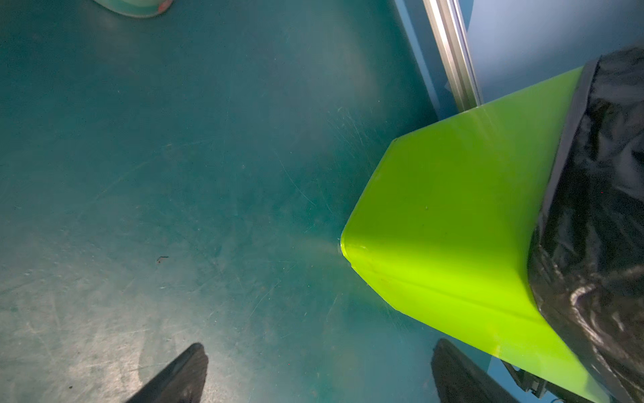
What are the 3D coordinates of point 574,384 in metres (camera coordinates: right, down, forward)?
(0.235, 0.138, 0.204)

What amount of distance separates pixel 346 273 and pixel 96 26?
0.343 metres

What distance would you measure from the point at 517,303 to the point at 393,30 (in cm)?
41.1

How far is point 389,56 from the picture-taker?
0.374 m

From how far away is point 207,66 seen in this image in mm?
220

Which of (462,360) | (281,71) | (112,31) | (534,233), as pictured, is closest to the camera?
(462,360)

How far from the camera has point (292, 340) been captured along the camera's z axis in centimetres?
28.7

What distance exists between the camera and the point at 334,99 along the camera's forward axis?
12.27 inches

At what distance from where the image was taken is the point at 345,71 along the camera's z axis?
1.055 ft

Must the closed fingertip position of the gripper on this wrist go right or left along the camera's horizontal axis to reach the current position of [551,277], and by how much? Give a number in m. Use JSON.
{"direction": "right", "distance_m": 0.146}

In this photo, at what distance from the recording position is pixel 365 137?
34.8 cm

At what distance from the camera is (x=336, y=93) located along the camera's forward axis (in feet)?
1.027

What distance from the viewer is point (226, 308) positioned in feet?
0.785

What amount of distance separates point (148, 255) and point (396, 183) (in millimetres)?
283

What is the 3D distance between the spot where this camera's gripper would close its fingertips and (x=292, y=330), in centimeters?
21.0

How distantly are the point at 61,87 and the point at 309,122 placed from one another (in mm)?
217

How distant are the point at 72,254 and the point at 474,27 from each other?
21.54 inches

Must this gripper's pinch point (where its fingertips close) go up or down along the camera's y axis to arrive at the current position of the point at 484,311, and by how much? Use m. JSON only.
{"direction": "down", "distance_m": 0.023}

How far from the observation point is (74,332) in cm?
17.4

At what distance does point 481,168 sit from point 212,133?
267mm

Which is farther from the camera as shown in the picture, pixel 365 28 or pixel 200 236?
pixel 365 28

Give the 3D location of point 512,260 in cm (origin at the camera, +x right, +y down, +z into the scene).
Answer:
(13.8, 2.6, 16.0)

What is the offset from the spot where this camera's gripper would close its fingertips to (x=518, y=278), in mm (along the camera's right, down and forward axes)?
(140, -14, 62)

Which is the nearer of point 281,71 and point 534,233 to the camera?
point 534,233

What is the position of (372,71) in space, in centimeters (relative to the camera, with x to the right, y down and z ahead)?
(8.6, -21.8, 35.3)

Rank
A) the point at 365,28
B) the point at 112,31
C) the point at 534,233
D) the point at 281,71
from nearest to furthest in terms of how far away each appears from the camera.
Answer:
the point at 534,233
the point at 112,31
the point at 281,71
the point at 365,28
